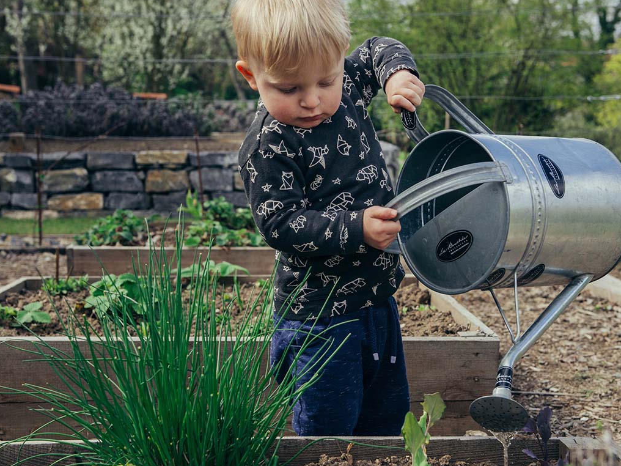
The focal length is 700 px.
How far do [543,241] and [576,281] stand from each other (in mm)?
185

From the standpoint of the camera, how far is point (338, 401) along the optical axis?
5.90ft

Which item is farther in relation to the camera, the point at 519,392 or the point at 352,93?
the point at 519,392

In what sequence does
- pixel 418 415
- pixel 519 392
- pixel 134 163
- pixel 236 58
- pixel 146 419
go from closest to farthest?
pixel 146 419
pixel 418 415
pixel 519 392
pixel 134 163
pixel 236 58

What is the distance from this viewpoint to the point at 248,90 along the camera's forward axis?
2276 cm

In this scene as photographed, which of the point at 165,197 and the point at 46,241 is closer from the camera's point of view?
the point at 46,241

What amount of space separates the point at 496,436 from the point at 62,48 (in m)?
18.4

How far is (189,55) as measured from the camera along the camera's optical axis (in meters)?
17.0

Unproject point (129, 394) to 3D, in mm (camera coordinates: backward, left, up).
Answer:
(-1311, 339, -302)

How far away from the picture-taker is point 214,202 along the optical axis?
4.98m

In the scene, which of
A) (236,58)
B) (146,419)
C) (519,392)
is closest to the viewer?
(146,419)

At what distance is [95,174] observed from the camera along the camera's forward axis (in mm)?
9422

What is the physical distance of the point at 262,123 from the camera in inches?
67.9

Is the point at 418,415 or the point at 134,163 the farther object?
the point at 134,163

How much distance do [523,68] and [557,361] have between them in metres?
13.9

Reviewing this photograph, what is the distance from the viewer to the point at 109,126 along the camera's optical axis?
10.4 metres

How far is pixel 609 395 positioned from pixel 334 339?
5.47 feet

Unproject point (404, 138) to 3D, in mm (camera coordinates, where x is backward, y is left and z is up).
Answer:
(-15009, -2042, 2041)

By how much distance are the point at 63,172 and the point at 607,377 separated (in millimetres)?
7923

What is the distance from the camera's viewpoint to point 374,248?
179 centimetres

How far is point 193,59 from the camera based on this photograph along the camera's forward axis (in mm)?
17835

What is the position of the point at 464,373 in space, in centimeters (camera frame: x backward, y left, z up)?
(-240, -53, -48)

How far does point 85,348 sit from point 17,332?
50cm
